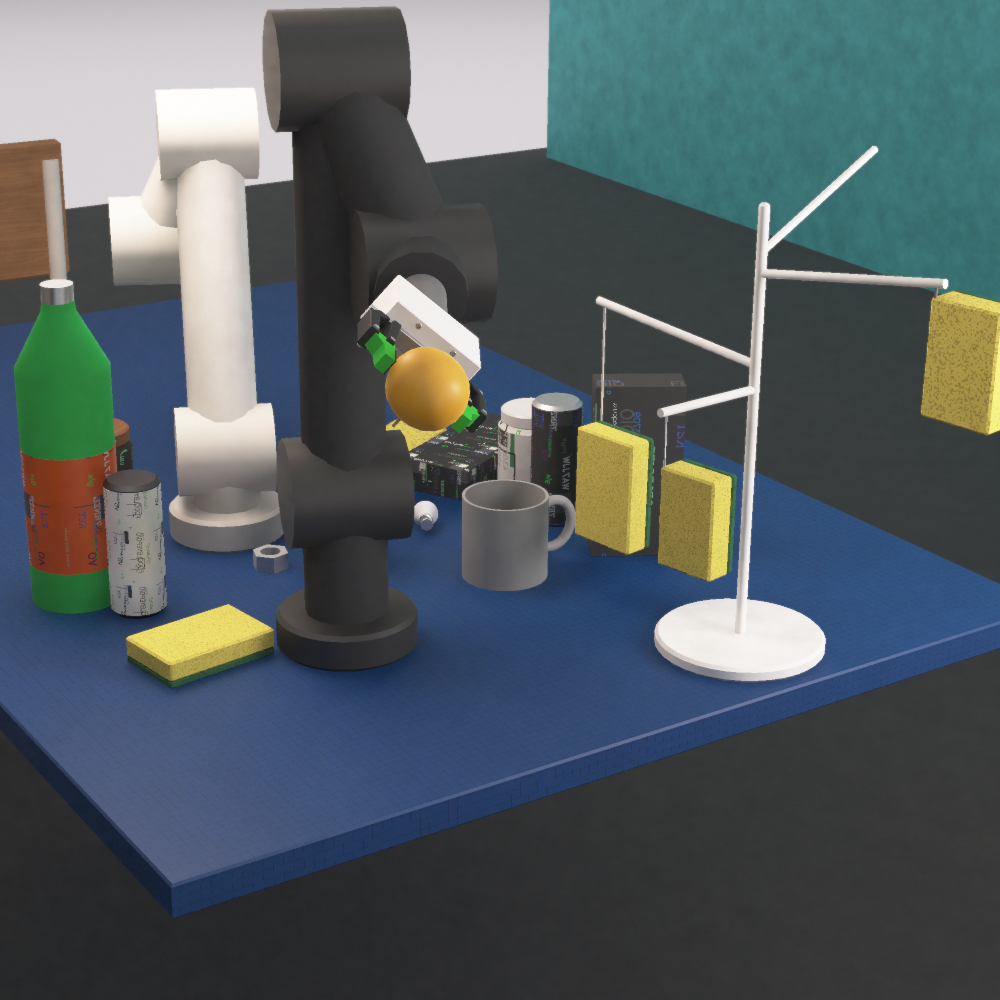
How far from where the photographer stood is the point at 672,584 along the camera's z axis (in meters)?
2.02

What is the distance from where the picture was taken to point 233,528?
2.08 meters

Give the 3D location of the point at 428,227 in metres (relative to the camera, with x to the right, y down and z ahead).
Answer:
(-0.058, -0.222, 1.669)

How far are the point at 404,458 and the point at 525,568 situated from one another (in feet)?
0.81

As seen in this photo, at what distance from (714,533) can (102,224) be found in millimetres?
4904

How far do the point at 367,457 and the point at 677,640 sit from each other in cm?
33.2

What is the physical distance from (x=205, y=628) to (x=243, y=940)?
96.9 centimetres

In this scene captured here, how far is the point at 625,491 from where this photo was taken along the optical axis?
1906 millimetres

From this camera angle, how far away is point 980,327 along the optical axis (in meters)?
1.62

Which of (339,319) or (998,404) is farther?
(339,319)

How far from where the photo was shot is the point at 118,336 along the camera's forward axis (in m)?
2.79

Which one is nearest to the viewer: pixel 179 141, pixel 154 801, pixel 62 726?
pixel 154 801

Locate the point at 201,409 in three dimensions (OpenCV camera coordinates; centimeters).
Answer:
(-30.2, -9.1, 207.2)

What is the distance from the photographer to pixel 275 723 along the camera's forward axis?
1744 millimetres

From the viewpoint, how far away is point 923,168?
5.66 metres

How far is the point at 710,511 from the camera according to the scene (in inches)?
67.56

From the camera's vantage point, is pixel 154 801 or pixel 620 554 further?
pixel 620 554
